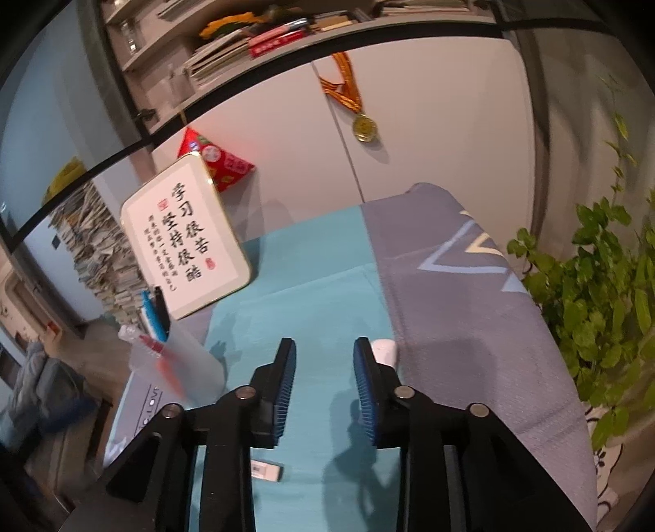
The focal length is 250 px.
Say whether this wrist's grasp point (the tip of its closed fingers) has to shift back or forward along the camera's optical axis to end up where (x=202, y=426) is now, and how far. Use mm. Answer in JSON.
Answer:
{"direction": "back", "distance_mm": 66}

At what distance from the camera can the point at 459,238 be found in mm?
297

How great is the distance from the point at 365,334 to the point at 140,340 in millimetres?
212

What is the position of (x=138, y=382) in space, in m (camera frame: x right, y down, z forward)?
(-0.309, 0.169, 0.306)

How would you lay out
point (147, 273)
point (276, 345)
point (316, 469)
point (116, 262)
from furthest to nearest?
point (116, 262) > point (147, 273) > point (276, 345) > point (316, 469)

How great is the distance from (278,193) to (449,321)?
0.553 m

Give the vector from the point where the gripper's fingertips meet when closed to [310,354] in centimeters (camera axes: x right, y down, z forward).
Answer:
(-1.7, 4.1, 12.6)

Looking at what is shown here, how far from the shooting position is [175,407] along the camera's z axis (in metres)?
0.065

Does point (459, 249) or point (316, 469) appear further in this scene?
point (459, 249)

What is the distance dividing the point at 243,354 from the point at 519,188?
0.803m

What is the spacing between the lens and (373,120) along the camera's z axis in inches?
19.39

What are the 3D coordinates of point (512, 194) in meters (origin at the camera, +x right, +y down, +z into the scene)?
(0.548, -0.251, 0.559)

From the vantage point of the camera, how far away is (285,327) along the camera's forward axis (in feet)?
0.967

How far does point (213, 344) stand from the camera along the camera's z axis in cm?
31.6

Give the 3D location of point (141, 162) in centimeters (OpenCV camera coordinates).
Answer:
(-53.7, -34.2, 53.0)

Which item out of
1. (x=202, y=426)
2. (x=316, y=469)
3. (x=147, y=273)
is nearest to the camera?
(x=202, y=426)

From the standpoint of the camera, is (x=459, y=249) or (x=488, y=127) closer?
(x=459, y=249)

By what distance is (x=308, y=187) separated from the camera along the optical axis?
2.047 ft

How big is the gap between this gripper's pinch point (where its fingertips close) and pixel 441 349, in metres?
0.131

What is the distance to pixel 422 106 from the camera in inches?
17.82

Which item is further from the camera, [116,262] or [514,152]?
[116,262]

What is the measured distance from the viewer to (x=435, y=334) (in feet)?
0.719

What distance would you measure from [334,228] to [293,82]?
0.371m

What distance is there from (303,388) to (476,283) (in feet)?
0.692

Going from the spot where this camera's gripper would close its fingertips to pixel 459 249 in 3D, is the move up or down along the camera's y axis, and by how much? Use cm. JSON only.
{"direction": "up", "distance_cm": 7.5}

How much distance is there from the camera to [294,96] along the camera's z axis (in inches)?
18.32

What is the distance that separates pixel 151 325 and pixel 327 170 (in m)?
0.526
